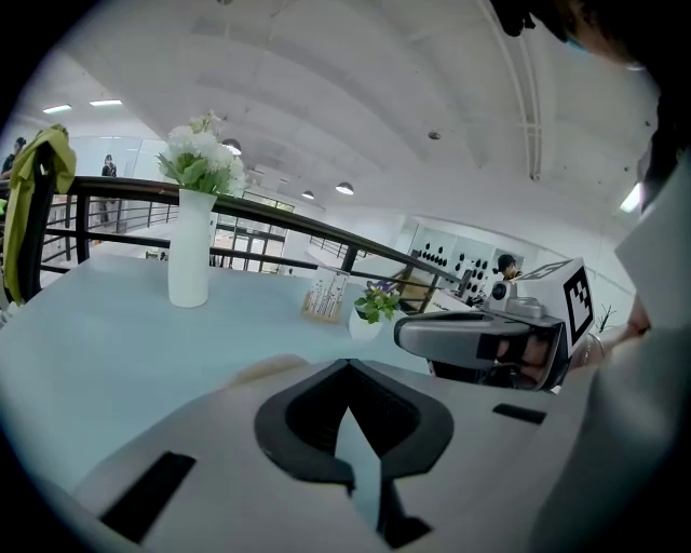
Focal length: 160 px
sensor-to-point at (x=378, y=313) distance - 0.4 metres
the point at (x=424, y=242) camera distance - 4.4 metres
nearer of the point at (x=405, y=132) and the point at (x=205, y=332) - The point at (x=205, y=332)
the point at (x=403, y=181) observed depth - 3.5 metres
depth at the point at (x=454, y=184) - 2.7 metres
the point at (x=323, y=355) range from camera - 0.3 metres
